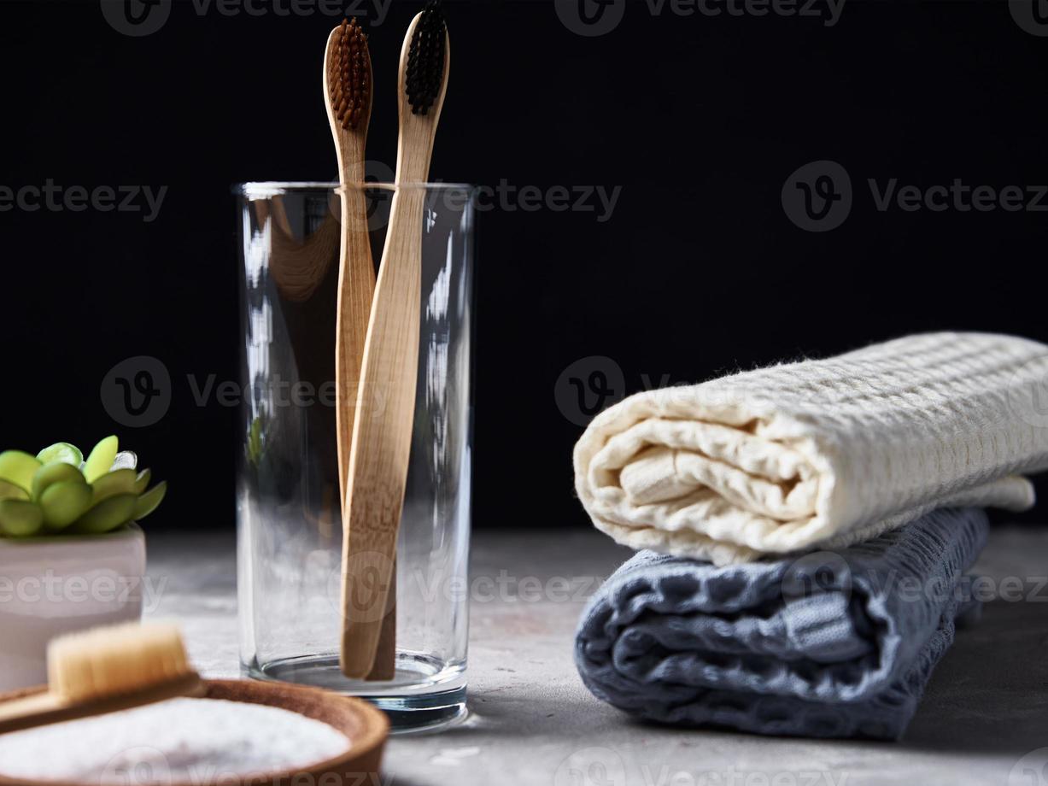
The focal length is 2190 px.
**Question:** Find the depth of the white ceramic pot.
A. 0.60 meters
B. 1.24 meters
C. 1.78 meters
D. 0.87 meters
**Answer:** A. 0.60 meters

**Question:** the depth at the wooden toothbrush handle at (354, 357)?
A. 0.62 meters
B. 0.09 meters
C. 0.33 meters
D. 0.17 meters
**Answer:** A. 0.62 meters

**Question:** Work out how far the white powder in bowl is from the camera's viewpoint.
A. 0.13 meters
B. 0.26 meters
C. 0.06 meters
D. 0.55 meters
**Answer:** D. 0.55 meters

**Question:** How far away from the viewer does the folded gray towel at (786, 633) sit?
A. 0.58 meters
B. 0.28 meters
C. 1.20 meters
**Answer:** A. 0.58 meters

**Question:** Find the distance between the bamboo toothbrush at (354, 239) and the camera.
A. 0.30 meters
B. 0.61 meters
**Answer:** B. 0.61 meters

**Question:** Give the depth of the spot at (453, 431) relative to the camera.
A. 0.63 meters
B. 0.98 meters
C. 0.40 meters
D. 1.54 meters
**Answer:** A. 0.63 meters

